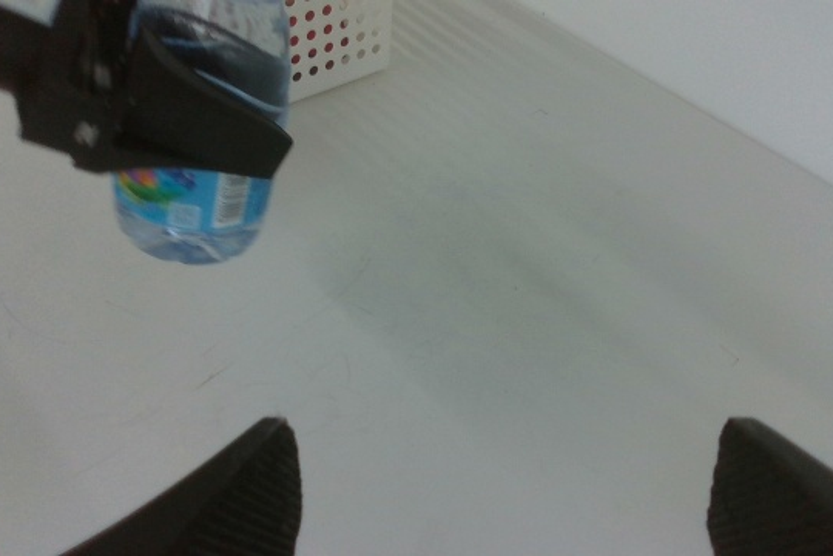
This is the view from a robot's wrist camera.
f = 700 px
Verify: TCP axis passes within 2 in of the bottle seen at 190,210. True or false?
false
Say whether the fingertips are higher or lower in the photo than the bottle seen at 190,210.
lower
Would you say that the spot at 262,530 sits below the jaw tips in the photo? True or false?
true
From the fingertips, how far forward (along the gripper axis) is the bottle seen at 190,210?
6.5 in
